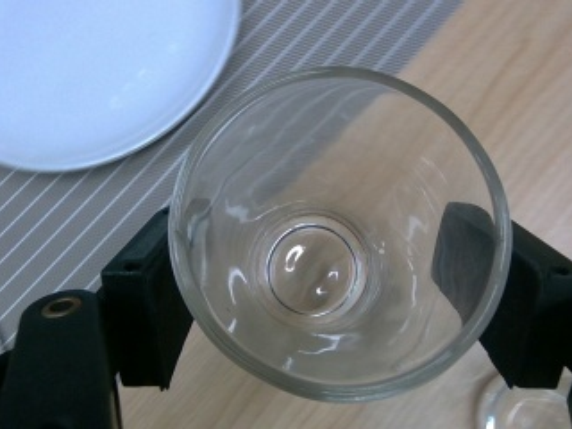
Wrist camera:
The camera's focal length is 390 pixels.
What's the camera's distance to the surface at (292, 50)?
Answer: 242 mm
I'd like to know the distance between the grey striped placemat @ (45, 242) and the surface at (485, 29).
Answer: 295 mm
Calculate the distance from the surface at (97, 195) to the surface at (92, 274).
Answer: 47 mm
